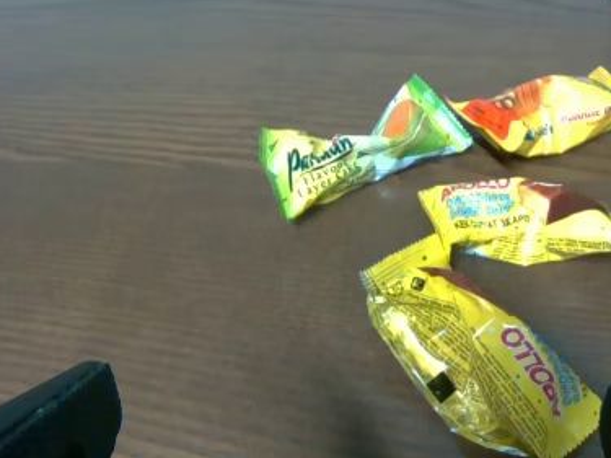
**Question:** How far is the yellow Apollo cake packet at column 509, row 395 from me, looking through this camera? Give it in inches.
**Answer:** about 7.8 in

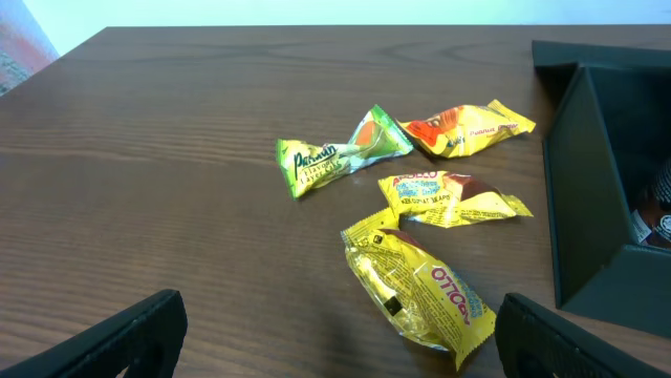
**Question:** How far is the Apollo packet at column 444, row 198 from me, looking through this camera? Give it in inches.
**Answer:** about 10.4 in

